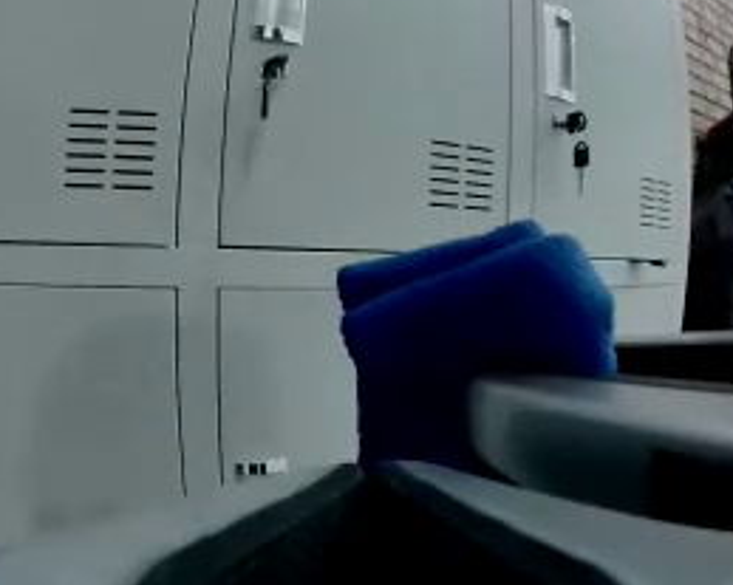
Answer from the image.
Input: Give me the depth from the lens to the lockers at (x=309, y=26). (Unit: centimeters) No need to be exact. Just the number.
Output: 31
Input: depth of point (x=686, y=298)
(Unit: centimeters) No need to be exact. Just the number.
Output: 86
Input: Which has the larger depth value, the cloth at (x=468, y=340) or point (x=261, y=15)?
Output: point (x=261, y=15)
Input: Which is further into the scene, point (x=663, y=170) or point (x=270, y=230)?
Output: point (x=663, y=170)
